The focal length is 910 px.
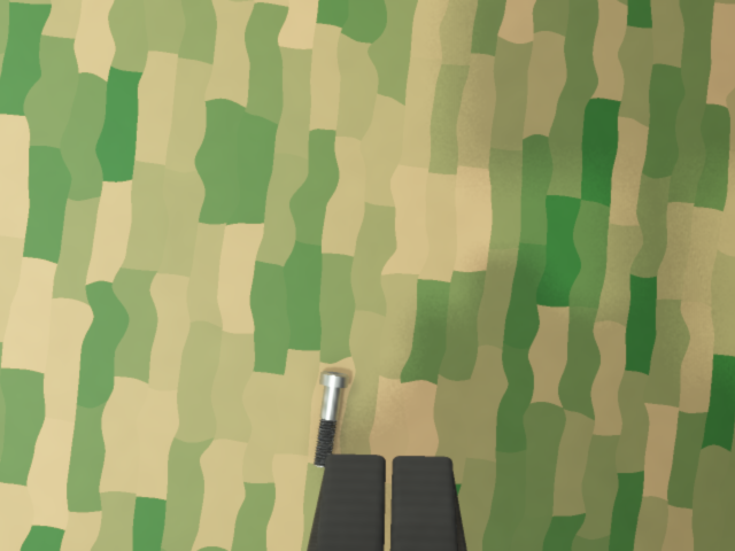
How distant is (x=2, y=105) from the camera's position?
9.27 inches

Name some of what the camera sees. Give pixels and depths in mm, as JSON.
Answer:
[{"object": "bolt", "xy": [329, 413], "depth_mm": 241}]

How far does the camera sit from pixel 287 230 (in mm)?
246

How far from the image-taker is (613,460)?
26.0cm

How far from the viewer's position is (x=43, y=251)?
0.24 m

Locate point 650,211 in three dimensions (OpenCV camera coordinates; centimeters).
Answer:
(8.1, -1.8, 26.1)

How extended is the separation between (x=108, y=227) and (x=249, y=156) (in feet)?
0.14

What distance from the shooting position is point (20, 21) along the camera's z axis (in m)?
0.24

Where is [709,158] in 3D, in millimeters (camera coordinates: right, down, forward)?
(99, -34, 264)

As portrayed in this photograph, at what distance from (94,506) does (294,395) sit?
0.06 metres

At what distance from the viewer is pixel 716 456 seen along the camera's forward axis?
0.867 feet

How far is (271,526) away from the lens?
9.67 inches

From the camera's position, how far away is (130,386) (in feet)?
0.79

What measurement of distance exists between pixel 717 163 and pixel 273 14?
0.438ft
